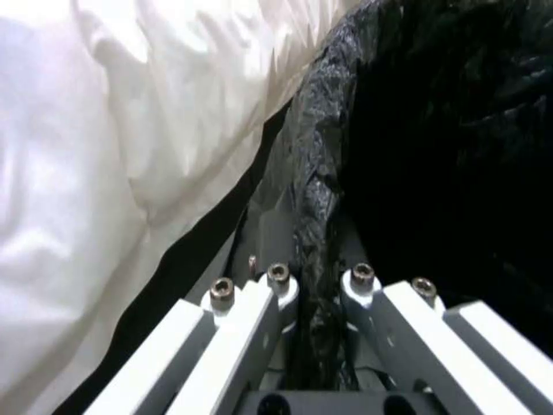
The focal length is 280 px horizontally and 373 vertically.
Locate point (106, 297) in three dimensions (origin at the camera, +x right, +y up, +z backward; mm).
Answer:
(-152, -61, -250)

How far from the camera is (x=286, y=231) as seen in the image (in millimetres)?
106

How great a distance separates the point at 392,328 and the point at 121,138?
0.240 m

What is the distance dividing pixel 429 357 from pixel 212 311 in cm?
5.8

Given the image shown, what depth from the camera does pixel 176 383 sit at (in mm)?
68

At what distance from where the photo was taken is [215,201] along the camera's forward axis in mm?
373

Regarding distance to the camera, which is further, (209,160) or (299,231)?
(209,160)

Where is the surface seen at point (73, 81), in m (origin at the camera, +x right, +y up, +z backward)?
(-0.145, 0.067, -0.198)

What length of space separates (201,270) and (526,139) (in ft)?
1.260

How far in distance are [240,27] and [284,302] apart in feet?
1.055

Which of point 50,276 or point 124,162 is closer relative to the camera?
point 50,276

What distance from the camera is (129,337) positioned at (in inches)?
12.63

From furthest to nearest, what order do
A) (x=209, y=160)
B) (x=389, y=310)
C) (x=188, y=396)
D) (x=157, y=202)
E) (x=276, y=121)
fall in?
(x=276, y=121) → (x=209, y=160) → (x=157, y=202) → (x=389, y=310) → (x=188, y=396)

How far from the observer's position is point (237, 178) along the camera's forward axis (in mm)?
399

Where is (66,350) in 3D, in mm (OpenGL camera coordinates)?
(-166, -85, -220)

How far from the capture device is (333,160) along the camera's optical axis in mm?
107

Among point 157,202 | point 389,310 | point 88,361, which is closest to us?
point 389,310

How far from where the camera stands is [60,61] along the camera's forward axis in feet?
0.625

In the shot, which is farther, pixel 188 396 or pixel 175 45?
pixel 175 45

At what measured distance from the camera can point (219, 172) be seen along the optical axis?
0.365 m

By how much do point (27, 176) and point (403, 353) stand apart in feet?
0.749

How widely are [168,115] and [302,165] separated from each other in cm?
21.0

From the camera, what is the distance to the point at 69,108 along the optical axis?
0.653 ft
